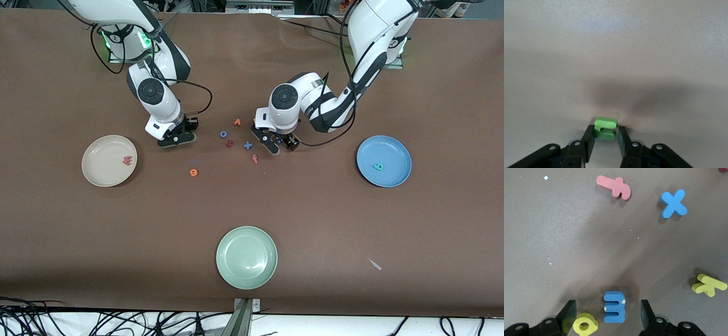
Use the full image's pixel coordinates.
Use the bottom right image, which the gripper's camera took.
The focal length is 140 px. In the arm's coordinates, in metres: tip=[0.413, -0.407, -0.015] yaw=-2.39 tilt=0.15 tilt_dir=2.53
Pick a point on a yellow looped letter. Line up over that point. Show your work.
Yellow looped letter: at (585, 324)
Spot straight below the gripper: (608, 304)
Offset right in the picture ≈ -0.028 m
Offset up in the picture ≈ -0.020 m
Picture right, in the arm's axes = (cos(yaw), sin(yaw)) = (cos(-2.39), sin(-2.39)) = (-0.731, -0.683)
Picture up, in the arm's axes = (-sin(yaw), cos(yaw)) = (0.683, -0.731)
Move = offset right * picture right + offset up * picture up = -0.028 * (-0.731, -0.683) + (-0.020) * (0.683, -0.731) = (0.007, 0.034) m
New position = tip + move = (0.413, -0.407) + (0.007, 0.034) = (0.420, -0.373) m
Distance to move = sqrt(0.007^2 + 0.034^2) = 0.035 m
Lined up already (within 0.02 m)? 0.035 >= 0.02, so no
